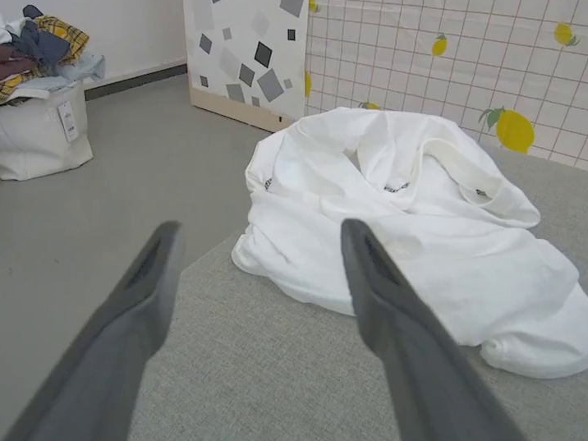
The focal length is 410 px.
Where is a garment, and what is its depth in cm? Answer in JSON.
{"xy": [424, 187], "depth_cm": 34.6}
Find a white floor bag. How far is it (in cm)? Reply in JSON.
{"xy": [27, 138], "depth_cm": 113.9}
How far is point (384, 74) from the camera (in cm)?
106.7
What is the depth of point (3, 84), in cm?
102.8
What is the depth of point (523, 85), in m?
0.863
